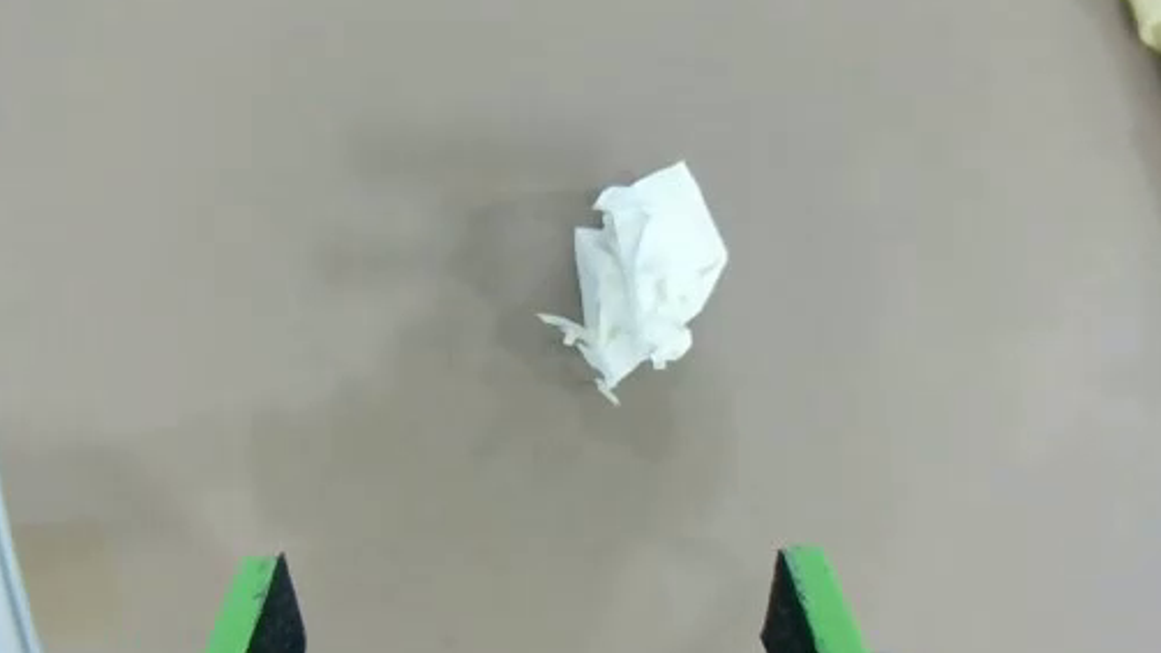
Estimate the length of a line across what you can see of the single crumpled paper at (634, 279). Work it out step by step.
Real size ≈ 6.0 cm
Opposite edges: (564, 335), (712, 218)
Size in the image = √((712 - 564)² + (335 - 218)²) = 189 px
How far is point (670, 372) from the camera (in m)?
0.274
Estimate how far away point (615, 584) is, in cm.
27.7
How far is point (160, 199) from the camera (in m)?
0.254
